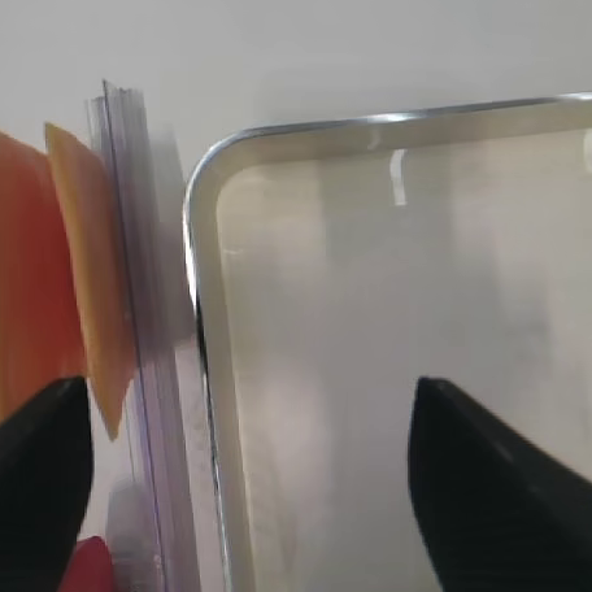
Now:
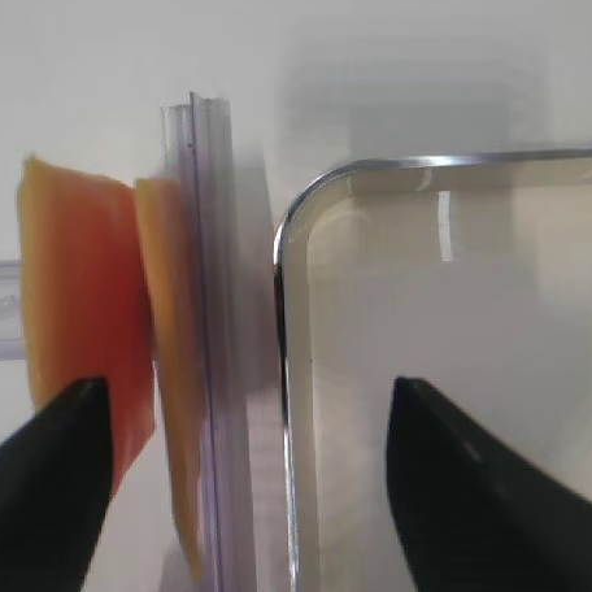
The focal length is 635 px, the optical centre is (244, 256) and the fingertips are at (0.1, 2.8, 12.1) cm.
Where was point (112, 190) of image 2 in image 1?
[37, 156]
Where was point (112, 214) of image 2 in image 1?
[38, 178]
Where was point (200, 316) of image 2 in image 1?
[126, 275]
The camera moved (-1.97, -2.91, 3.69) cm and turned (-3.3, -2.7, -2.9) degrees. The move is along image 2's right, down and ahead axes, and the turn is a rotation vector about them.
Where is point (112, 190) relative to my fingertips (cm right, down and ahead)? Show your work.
Match in image 1: (37, 156)
Lens distortion: small
Without the rotation = (37, 156) rotated by (3.3, 2.7, 2.9) degrees = (74, 110)
Shift in y = 110 − 190 = -80 px
Pixels from centre = 110 − 256 = -146 px
Depth = (focal length × move down − pixels from centre × move ahead) / shift = (635 × (-2.91) − (-146) × 3.69) / (-80) = (-1847.85 − (-538.74)) / (-80) = -1309.11 / (-80) = 16.4 cm
Right of the camera = (x − centre x) × depth / focal length = (112 − 244) × 16.4 / 635 = -3.4 cm
Down from the camera = (y − centre y) × depth / focal length = (190 − 256) × 16.4 / 635 = -1.7 cm
From the fingertips = (right, down, depth) − fingertips = (-3.4, -1.7, 16.4) − (0.1, 2.8, 12.1) = (-3.5, -4.5, 4.3) cm
Is that point where the fingertips would close? no
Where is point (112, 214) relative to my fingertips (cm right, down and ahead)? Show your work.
Match in image 1: (38, 178)
Lens distortion: small
Without the rotation = (38, 178) rotated by (3.3, 2.7, 2.9) degrees = (74, 132)
Shift in y = 132 − 214 = -82 px
Pixels from centre = 132 − 256 = -124 px
Depth = (focal length × move down − pixels from centre × move ahead) / shift = (635 × (-2.91) − (-124) × 3.69) / (-82) = (-1847.85 − (-457.56)) / (-82) = -1390.29 / (-82) = 17.0 cm
Right of the camera = (x − centre x) × depth / focal length = (112 − 244) × 17.0 / 635 = -3.5 cm
Down from the camera = (y − centre y) × depth / focal length = (214 − 256) × 17.0 / 635 = -1.1 cm
From the fingertips = (right, down, depth) − fingertips = (-3.5, -1.1, 17.0) − (0.1, 2.8, 12.1) = (-3.6, -3.9, 4.9) cm
Is that point where the fingertips would close? no
